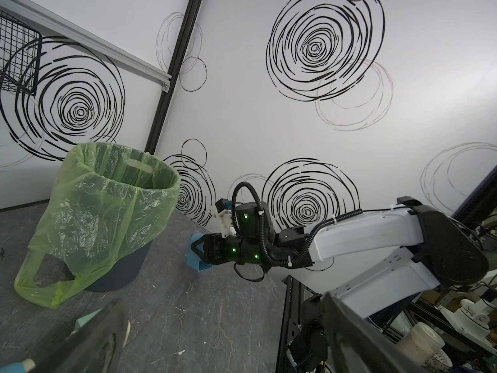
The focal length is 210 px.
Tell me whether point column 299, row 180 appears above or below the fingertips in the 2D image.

above

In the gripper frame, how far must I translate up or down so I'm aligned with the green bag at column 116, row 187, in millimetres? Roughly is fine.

down by 59

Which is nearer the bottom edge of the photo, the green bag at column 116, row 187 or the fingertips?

the fingertips

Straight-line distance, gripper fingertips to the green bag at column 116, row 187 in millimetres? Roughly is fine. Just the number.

293

